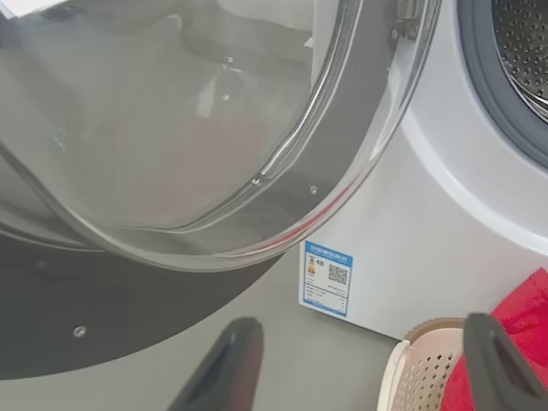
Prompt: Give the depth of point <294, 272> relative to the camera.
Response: Roughly 77.5 centimeters.

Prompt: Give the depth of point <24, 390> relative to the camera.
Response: Roughly 62.8 centimeters.

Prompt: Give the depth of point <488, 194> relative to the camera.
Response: Roughly 49.0 centimeters.

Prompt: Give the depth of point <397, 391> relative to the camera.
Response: Roughly 46.2 centimeters.

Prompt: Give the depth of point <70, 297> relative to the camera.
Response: Roughly 29.7 centimeters.

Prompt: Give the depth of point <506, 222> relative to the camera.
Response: Roughly 49.0 centimeters.

